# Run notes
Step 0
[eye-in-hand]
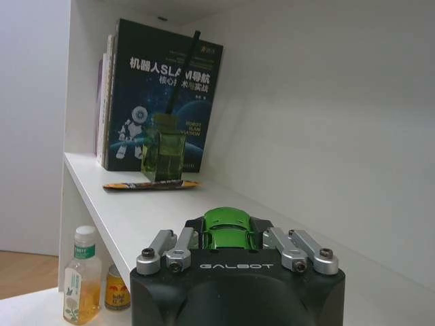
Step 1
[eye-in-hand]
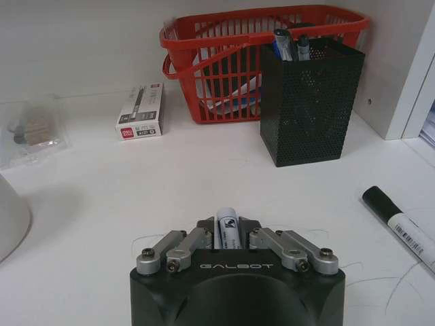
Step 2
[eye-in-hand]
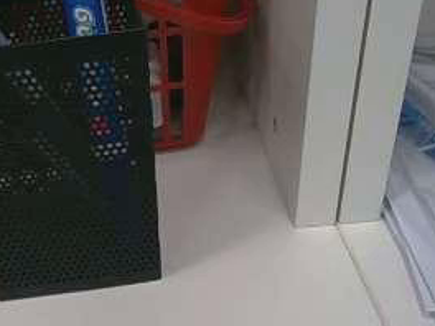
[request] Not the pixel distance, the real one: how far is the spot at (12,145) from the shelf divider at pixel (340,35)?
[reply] 13 centimeters.
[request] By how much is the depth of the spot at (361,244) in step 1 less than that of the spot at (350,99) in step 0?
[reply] 10 centimeters.
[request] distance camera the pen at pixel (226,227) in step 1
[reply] 21 centimeters.
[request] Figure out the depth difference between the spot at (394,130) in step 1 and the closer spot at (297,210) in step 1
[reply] 6 centimeters.
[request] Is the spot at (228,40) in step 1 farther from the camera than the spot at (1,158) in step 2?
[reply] Yes.
